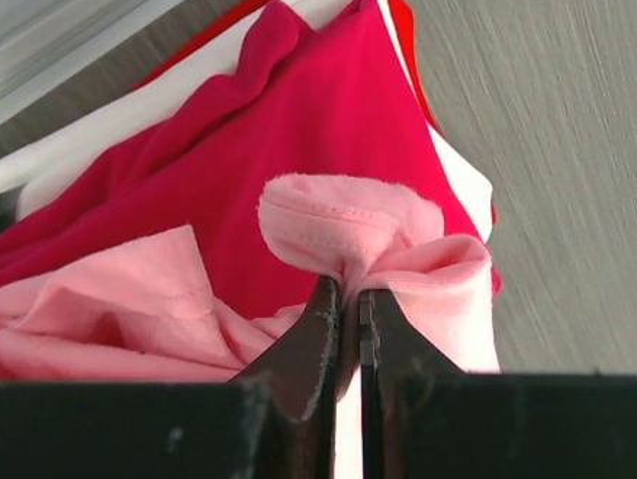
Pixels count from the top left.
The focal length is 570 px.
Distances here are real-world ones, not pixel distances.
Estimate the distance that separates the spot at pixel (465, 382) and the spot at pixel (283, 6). 0.219 metres
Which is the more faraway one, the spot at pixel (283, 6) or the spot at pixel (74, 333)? The spot at pixel (283, 6)
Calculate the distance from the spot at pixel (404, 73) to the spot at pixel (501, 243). 0.210 metres
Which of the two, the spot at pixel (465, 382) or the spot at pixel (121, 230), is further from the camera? The spot at pixel (121, 230)
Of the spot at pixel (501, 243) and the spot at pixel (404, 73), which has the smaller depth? The spot at pixel (404, 73)
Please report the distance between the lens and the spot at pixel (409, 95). 0.283 metres
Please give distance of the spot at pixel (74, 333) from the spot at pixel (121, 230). 0.045 metres
